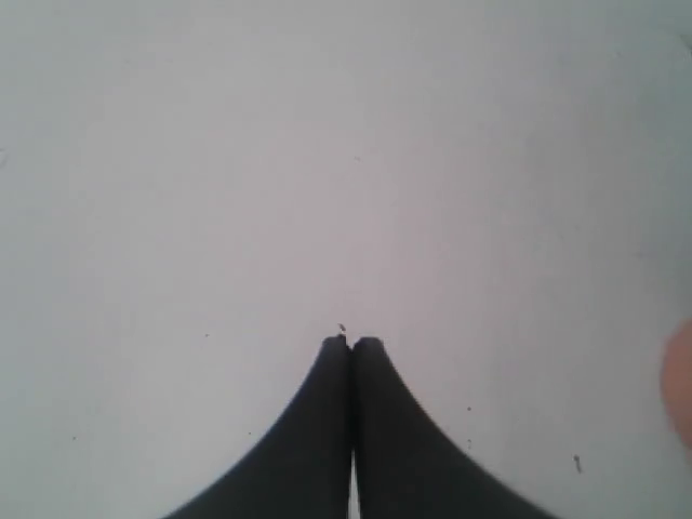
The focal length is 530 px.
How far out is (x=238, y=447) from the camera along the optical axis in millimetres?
279

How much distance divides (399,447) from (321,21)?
1.239ft

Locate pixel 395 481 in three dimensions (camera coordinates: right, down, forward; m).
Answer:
(0.006, 0.030, 0.066)

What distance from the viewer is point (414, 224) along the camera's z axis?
325 millimetres

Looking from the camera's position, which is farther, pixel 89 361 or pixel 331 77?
pixel 331 77

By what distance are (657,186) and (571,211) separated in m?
0.054

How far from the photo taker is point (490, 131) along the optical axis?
1.143 ft

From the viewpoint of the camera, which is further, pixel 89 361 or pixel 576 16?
pixel 576 16

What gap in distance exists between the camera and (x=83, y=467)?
0.919 feet

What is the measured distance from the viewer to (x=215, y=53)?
1.302ft

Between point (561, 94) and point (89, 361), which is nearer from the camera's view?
point (89, 361)

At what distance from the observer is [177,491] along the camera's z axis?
0.272m

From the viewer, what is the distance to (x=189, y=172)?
1.164ft

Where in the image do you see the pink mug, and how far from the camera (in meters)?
(681, 378), 0.256 meters

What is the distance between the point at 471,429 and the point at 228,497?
0.775 feet

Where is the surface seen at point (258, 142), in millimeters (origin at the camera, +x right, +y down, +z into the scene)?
(-58, -63, 360)

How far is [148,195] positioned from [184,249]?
49mm

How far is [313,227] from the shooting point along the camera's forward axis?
33.0 centimetres
